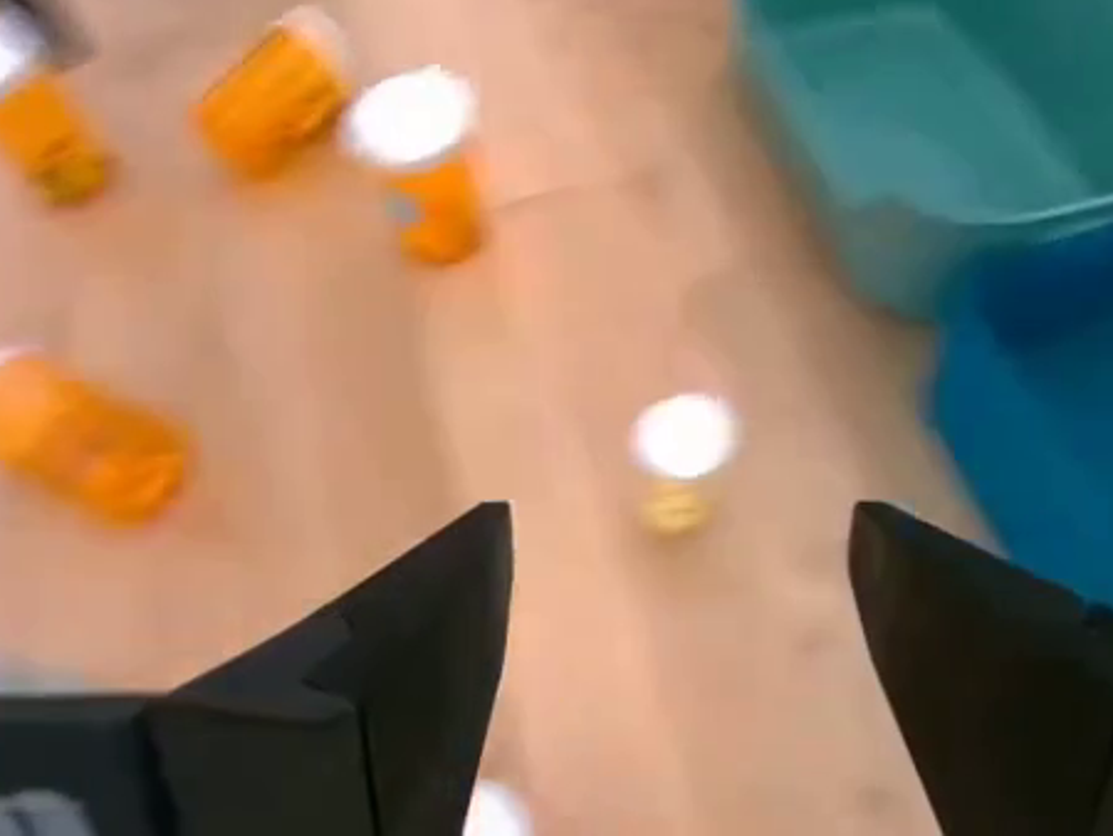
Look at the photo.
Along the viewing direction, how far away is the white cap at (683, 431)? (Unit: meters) Its depth is about 0.233 m.
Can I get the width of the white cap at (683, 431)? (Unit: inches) Looks like 1.2 in.
